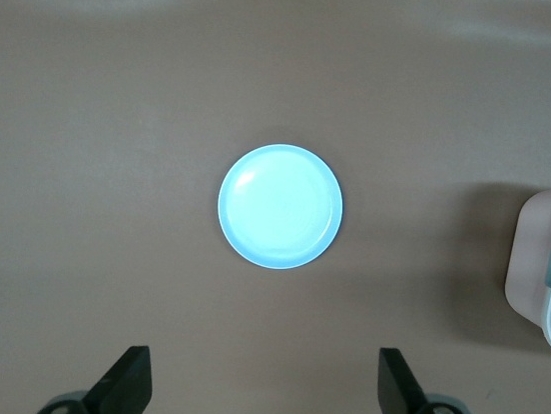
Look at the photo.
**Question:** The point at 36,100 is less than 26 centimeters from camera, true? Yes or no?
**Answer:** no

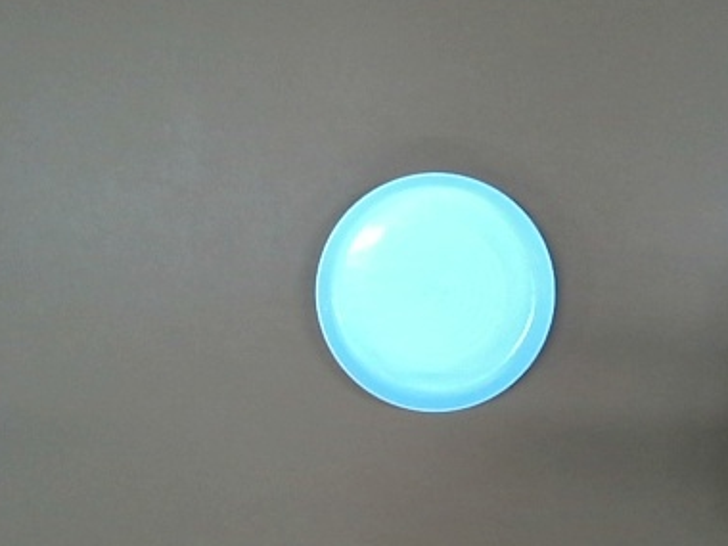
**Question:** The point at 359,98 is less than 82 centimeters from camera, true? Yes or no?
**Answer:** yes

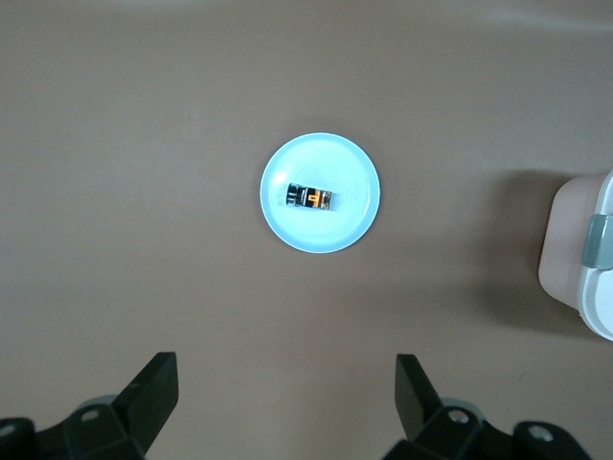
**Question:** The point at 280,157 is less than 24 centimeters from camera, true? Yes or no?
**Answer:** no

